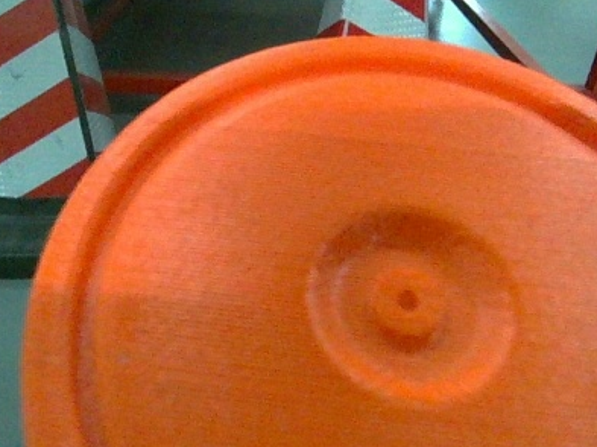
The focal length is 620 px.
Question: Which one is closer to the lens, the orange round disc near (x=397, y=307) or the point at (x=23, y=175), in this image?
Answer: orange round disc near (x=397, y=307)

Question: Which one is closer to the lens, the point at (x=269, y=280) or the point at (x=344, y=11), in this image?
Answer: point at (x=269, y=280)

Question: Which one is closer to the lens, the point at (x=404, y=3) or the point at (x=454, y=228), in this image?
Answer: point at (x=454, y=228)

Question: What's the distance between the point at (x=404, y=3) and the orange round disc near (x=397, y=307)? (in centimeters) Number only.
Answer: 90.5

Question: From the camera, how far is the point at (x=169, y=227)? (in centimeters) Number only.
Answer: 8.1

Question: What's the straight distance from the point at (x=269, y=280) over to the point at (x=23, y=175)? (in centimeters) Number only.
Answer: 95.0

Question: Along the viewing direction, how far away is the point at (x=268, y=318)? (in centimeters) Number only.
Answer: 7.6

